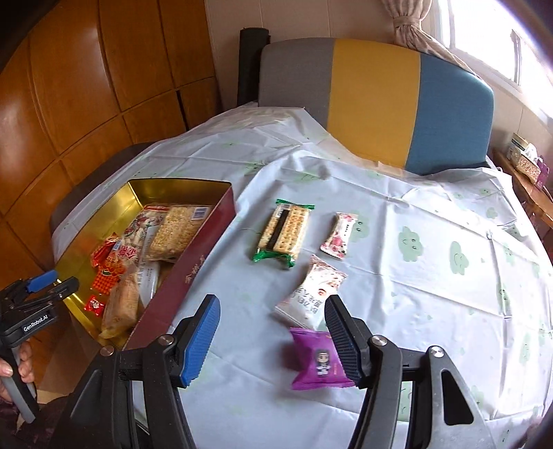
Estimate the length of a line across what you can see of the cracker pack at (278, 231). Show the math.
Actual size: about 5.2 cm
Edges: (265, 226), (303, 240)
Apparent size = sqrt((303 - 265)^2 + (240 - 226)^2) = 40 px
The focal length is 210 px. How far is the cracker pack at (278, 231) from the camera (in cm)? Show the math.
Distance from the camera = focal length * actual size / apparent size = 210 * 5.2 / 40 = 27.3 cm
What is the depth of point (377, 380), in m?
0.053
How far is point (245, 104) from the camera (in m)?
0.916
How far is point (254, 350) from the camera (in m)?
0.195
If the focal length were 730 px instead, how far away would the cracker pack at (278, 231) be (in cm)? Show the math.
Distance from the camera = focal length * actual size / apparent size = 730 * 5.2 / 40 = 94.9 cm
